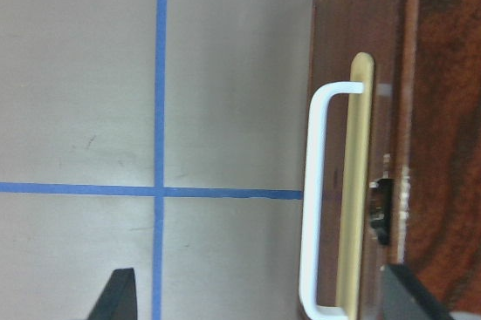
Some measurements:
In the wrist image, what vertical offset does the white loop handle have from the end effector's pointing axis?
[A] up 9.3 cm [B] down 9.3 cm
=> B
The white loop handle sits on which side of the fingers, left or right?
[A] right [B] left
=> A
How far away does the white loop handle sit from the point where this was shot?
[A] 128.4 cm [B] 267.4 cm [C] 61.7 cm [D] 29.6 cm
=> D
